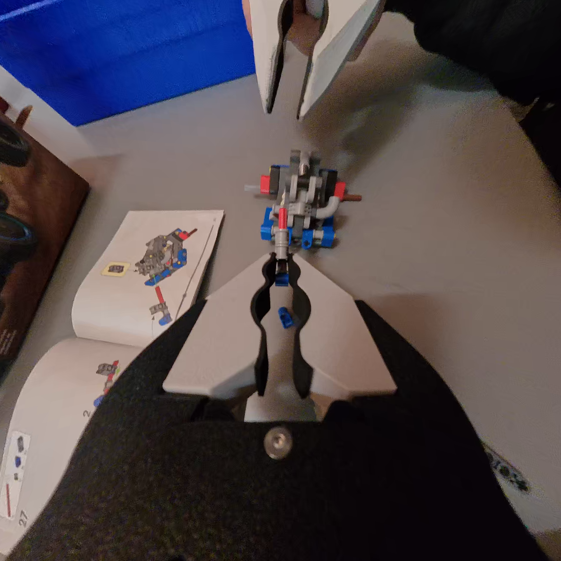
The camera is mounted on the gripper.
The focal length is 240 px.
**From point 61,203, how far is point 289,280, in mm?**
A straight line from point 61,203 to point 289,280 would be 258 millimetres long.

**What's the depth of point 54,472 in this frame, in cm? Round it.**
In this image, the depth of point 54,472 is roughly 15 centimetres.

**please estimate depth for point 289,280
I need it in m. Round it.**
The distance from the camera to point 289,280 is 0.13 metres.

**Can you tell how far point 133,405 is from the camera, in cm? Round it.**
Relative to the camera, point 133,405 sits at a depth of 6 centimetres.

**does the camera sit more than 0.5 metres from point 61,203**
Nope

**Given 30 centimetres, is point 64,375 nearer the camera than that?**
Yep

